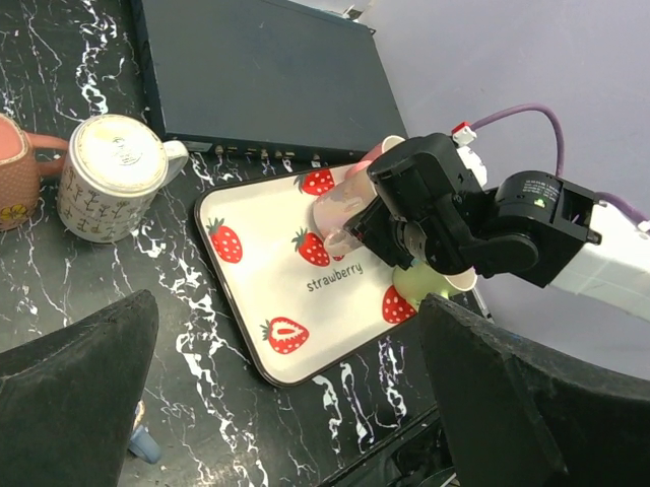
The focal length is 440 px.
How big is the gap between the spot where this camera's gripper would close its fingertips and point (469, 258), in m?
0.254

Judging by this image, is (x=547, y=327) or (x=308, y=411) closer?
(x=308, y=411)

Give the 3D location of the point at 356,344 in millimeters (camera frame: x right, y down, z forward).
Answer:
(43, 138, 605)

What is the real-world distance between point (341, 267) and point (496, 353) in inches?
21.51

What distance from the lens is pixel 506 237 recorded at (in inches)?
13.39

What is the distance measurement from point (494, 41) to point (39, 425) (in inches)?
33.25

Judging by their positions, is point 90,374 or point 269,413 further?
point 269,413

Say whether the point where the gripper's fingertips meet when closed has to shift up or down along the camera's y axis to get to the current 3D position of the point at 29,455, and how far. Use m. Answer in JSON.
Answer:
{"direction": "down", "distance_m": 0.019}

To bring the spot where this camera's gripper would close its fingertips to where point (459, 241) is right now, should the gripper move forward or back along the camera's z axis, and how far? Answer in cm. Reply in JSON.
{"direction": "forward", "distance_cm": 22.6}

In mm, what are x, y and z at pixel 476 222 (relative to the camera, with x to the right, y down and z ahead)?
(127, -17, 379)

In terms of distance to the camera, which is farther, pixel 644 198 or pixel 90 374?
pixel 644 198

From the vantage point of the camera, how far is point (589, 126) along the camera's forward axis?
26.85 inches

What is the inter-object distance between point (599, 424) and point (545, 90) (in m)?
0.767

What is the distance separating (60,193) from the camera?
16.34 inches

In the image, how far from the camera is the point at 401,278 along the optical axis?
2.191 ft

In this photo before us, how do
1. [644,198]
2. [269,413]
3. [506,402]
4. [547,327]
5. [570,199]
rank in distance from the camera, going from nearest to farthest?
[506,402]
[570,199]
[269,413]
[644,198]
[547,327]

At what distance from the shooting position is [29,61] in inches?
19.01

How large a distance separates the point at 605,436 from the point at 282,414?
0.486 metres

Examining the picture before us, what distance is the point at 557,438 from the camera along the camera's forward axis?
7.4 centimetres

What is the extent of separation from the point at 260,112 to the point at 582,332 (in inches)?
24.73

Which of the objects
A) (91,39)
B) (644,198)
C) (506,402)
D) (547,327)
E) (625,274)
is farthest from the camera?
(547,327)

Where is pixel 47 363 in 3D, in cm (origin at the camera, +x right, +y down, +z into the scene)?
(-5.4, 2.3, 8.1)

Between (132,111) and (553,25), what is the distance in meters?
0.630

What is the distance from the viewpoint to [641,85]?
2.064 ft

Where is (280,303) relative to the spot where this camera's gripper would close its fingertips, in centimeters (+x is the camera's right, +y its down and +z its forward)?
(-4.4, 5.8, 40.8)

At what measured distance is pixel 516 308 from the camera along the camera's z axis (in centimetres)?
82.5

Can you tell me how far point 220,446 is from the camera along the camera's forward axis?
0.453 metres
